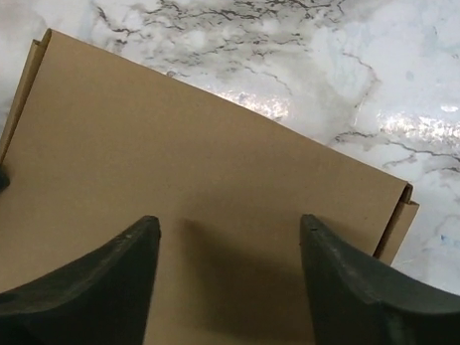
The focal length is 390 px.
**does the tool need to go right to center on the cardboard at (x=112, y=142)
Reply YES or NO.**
NO.

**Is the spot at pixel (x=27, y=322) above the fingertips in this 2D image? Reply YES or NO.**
NO.

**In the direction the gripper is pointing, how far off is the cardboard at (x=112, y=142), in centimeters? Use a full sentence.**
Counting only the direction the gripper points, the cardboard at (x=112, y=142) is ahead of the jaw tips by 4 cm.

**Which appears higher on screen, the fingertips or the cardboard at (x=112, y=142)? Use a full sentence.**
The cardboard at (x=112, y=142) is higher in the camera image.

